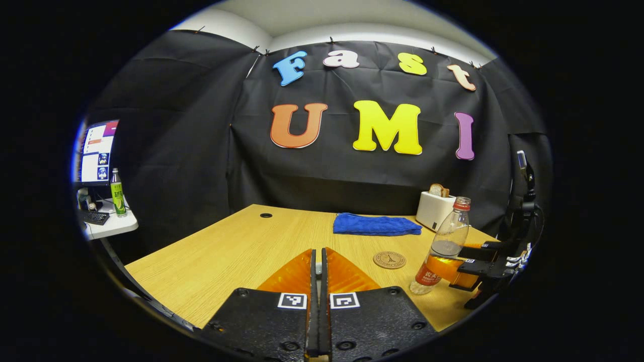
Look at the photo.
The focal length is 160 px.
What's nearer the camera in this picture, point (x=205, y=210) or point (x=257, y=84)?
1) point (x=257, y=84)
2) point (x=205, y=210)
2)
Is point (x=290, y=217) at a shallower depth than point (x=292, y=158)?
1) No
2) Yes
2)
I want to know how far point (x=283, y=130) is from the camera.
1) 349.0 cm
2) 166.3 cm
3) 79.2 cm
3)
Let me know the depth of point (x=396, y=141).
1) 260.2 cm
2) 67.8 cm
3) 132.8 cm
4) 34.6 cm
2)
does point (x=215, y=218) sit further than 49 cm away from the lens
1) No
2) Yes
2)
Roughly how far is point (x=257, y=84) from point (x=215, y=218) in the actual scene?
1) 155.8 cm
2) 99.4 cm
2)
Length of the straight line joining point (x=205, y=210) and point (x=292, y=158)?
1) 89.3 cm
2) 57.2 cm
2)
